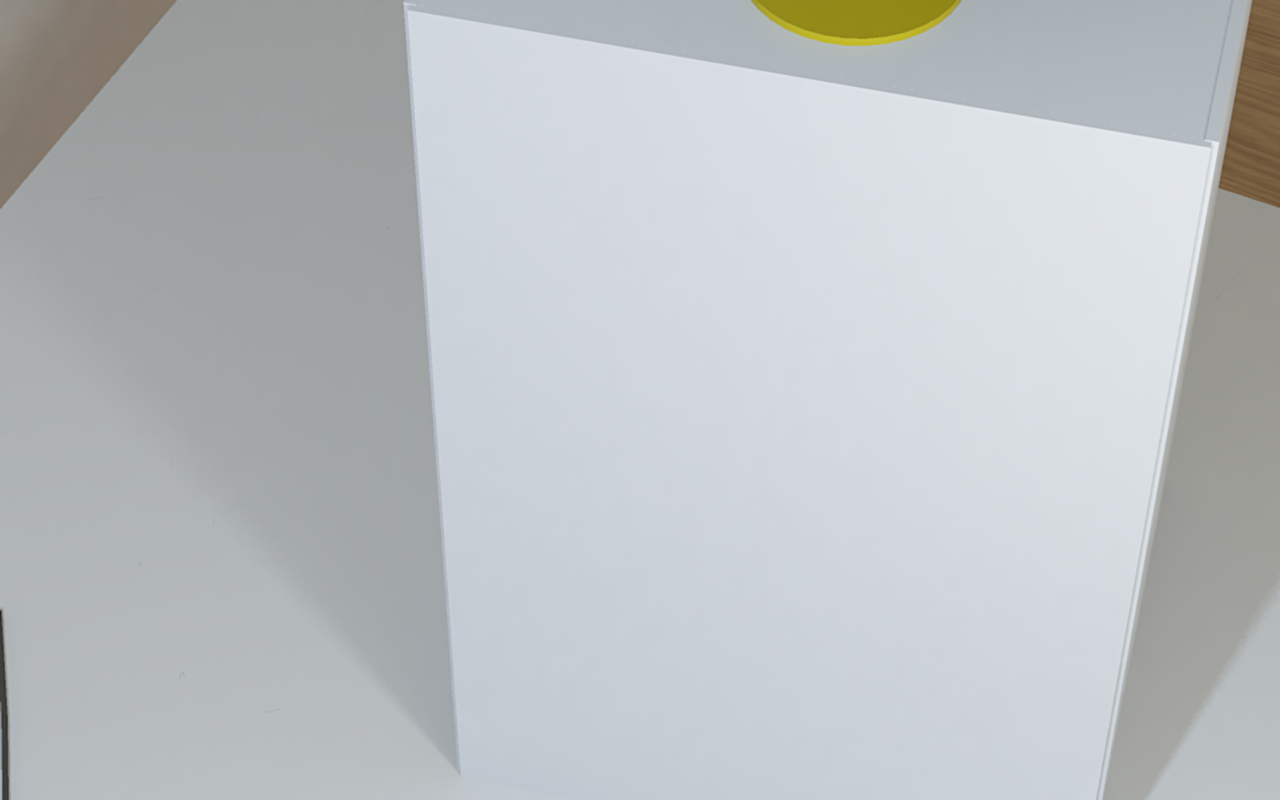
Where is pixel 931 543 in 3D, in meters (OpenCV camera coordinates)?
(0.133, 0.065, 1.559)

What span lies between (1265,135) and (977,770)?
1541 mm

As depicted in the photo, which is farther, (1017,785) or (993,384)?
(1017,785)

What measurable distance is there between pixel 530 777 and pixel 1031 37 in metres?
0.572

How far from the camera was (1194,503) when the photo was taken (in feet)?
6.298

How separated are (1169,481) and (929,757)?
32.0cm

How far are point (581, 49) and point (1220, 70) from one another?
25.6cm

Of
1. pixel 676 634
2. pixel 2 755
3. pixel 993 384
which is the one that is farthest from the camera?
pixel 2 755

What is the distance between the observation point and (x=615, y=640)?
1675mm

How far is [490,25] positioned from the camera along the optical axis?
1384 millimetres

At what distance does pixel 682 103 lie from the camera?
1.390m

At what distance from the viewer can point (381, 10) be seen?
2.187 metres

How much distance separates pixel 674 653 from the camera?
1.671 m

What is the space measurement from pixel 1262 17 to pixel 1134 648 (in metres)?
1.479

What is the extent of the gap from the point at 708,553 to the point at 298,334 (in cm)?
47.4

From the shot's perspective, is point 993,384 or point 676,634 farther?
point 676,634

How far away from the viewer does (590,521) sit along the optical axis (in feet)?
5.281

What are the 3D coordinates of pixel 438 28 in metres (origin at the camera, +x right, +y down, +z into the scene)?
(-0.082, -0.151, 1.392)

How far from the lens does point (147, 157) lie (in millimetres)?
2100

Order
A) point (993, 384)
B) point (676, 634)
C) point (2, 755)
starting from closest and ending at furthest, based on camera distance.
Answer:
point (993, 384) → point (676, 634) → point (2, 755)

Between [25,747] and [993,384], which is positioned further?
[25,747]

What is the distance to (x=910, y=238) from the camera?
1.415 meters

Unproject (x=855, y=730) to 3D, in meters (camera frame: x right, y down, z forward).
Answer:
(0.106, 0.162, 1.681)
